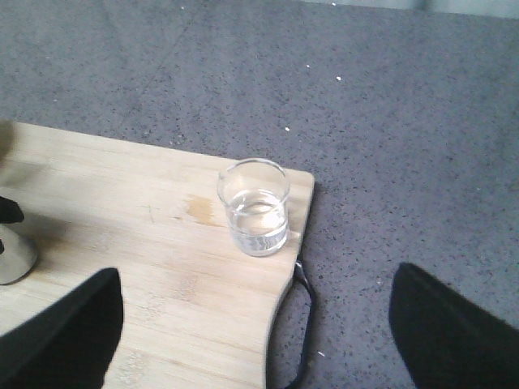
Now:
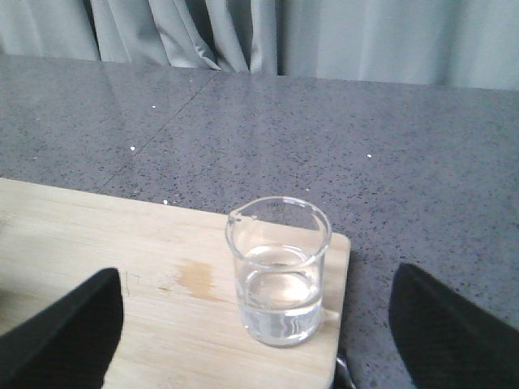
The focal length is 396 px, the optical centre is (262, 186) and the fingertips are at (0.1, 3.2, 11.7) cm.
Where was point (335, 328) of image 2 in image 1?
[296, 243]
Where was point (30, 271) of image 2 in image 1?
[77, 205]
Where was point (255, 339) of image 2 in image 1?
[242, 251]
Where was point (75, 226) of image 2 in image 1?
[103, 168]
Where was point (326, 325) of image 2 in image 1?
[290, 241]
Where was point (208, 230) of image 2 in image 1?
[206, 171]
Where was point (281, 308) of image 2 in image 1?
[258, 234]
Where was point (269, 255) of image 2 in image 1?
[249, 197]
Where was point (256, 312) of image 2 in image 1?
[241, 236]
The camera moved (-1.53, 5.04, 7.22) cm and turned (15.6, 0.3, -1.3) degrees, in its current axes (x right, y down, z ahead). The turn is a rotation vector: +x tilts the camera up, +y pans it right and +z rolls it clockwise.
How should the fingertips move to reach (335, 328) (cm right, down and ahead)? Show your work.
Match in image 1: (296, 243)
Lens distortion: small
Without the rotation = (296, 243) rotated by (-15.6, -0.3, 1.3) degrees = (294, 361)
Parallax in x = 294 - 335 = -41 px
Pixels from centre = 294 - 262 = 32 px
Depth = (focal length × move right - pixels from centre × move ahead) / parallax = (396 × (-1.53) - 32 × 7.22) / (-41) = (-605.88 - 231.04) / (-41) = -836.92 / (-41) = 20.4 cm
Right of the camera = (x - centre x) × depth / focal length = (335 - 262) × 20.4 / 396 = 3.8 cm
Down from the camera = (y - centre y) × depth / focal length = (328 - 186) × 20.4 / 396 = 7.3 cm
From the fingertips = (right, down, depth) - fingertips = (3.8, 7.3, 20.4) - (0.1, 3.2, 11.7) = (3.7, 4.1, 8.7) cm
Is that point where the fingertips would close? no
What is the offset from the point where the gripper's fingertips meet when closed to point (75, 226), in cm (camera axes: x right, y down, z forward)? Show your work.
Match in image 1: (103, 168)
Lens distortion: small
Without the rotation = (103, 168) rotated by (-15.6, -0.3, 1.3) degrees = (96, 274)
Parallax in y = 274 - 226 = 48 px
Pixels from centre = 274 - 186 = 88 px
Depth = (focal length × move down - pixels from centre × move ahead) / parallax = (396 × 5.04 - 88 × 7.22) / 48 = (1995.84 - 635.36) / 48 = 1360.48 / 48 = 28.3 cm
Right of the camera = (x - centre x) × depth / focal length = (75 - 262) × 28.3 / 396 = -13.4 cm
Down from the camera = (y - centre y) × depth / focal length = (226 - 186) × 28.3 / 396 = 2.9 cm
From the fingertips = (right, down, depth) - fingertips = (-13.4, 2.9, 28.3) - (0.1, 3.2, 11.7) = (-13.5, -0.3, 16.6) cm
Is that point where the fingertips would close? no
